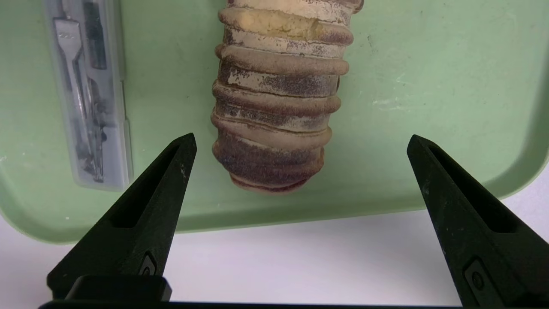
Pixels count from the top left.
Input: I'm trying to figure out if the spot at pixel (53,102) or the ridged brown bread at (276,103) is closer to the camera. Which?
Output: the ridged brown bread at (276,103)
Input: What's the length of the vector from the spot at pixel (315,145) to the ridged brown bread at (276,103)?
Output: 31 millimeters
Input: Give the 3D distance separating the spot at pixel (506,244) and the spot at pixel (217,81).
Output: 134 millimeters
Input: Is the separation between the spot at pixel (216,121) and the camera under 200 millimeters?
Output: yes
